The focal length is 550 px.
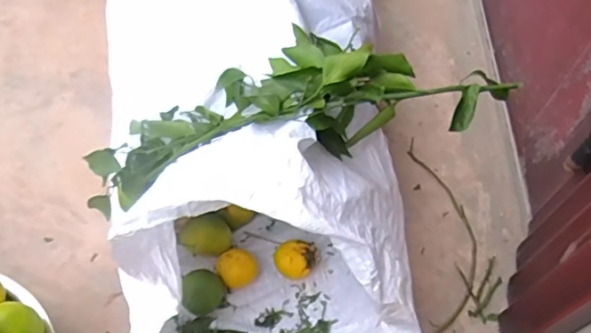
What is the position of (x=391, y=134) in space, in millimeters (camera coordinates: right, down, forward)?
(160, -53, 917)

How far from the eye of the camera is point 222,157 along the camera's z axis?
1.888 ft

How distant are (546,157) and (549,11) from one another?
0.212 metres

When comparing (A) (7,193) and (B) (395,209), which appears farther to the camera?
(A) (7,193)

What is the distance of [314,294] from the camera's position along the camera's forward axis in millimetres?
761

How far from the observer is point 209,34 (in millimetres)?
744

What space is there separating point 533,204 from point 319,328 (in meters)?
0.373

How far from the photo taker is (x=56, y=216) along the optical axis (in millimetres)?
814

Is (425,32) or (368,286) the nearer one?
(368,286)

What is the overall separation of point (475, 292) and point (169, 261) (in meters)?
0.442

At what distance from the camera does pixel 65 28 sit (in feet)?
3.309

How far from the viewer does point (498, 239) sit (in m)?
0.829

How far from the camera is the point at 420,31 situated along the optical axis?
106.7cm

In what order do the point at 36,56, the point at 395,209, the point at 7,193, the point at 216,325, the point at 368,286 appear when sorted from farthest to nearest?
the point at 36,56, the point at 7,193, the point at 216,325, the point at 395,209, the point at 368,286

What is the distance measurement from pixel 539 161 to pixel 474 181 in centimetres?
11.3

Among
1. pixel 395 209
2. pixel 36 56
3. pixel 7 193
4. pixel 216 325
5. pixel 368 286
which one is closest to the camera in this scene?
pixel 368 286

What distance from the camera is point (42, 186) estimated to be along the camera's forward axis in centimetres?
84.2

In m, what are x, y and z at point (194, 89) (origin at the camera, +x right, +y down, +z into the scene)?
(-0.133, -0.102, 0.722)

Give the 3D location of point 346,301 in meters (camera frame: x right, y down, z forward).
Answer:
(0.069, 0.182, 0.740)

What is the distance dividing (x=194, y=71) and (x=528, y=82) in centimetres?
50.6

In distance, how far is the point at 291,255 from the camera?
740 millimetres

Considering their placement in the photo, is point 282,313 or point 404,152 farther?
point 404,152

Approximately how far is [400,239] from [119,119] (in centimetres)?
41.0
